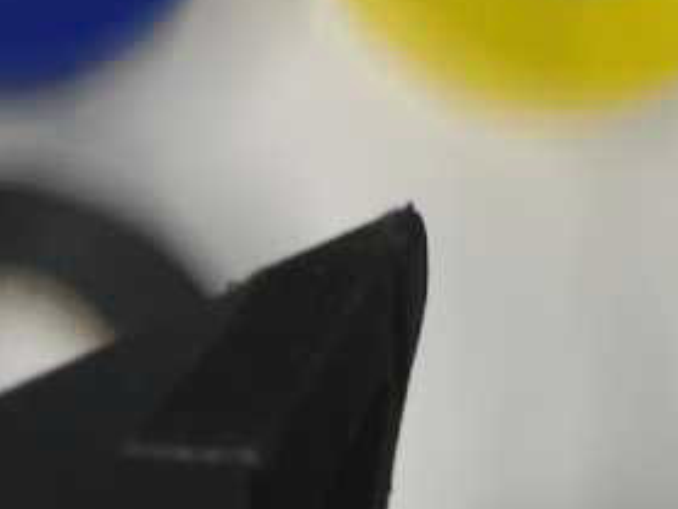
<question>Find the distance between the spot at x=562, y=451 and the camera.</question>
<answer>about 24.0 centimeters</answer>
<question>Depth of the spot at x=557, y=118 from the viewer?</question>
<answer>about 24.8 centimeters</answer>
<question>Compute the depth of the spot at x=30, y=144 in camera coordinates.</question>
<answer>about 22.9 centimeters</answer>
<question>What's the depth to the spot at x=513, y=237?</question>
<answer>about 24.3 centimeters</answer>
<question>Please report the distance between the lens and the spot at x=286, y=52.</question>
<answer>about 24.0 centimeters</answer>
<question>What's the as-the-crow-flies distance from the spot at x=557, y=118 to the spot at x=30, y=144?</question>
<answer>about 8.0 centimeters</answer>
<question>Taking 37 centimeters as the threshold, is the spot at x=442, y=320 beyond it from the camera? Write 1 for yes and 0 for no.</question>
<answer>0</answer>
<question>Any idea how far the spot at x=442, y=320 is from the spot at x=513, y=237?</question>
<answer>about 1.7 centimeters</answer>
